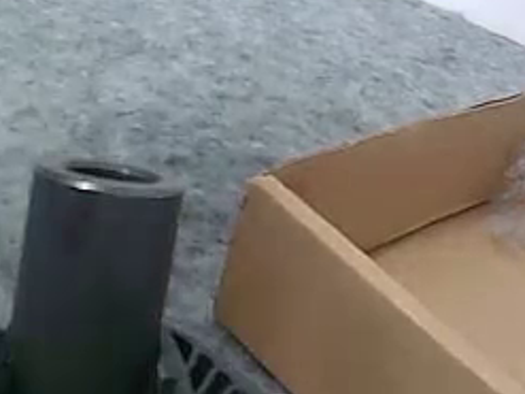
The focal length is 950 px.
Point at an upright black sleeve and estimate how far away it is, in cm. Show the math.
Location: (88, 307)
Edges: (13, 306), (160, 328)
Span in the image = √((160 − 13)² + (328 − 306)²) = 149 px
Actual span ≈ 1.9 cm
Distance from the camera = focal length × actual span / span in the image = 950 × 1.9 / 149 = 12.1 cm
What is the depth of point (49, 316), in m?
0.12
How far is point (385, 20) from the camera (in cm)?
45.6
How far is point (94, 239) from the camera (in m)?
0.12
